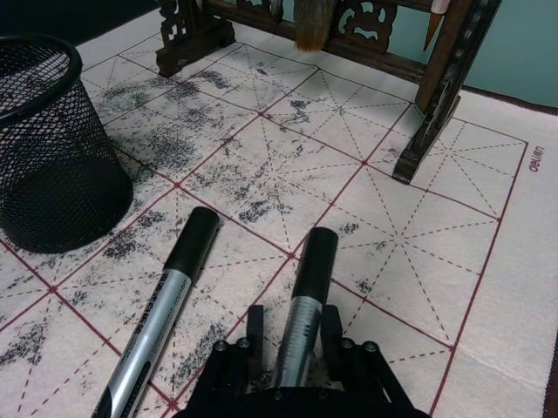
Prompt: From where this photo was taken, how far away is the pen holder @ (52, 157) (meters)? Tell me briefly.
Response: About 0.175 m from the camera.

Prompt: The point at (508, 63) farther than the point at (490, 334) by (meters)? Answer in a sentence.
Response: The point at (508, 63) is 0.128 m farther back.

Prompt: What's the range from the camera to the point at (57, 50) (meters)? Tell me briefly.
Response: Maybe 0.189 m.

Prompt: in the picture how much farther away the point at (81, 50) is than the point at (229, 229)
(Unit: meters) Tell me briefly.
Response: About 0.155 m further away.

Prompt: I want to know how far the point at (289, 357) is from the camera. (Unit: meters) Tell me briefly.
Response: Estimated at 0.156 m.

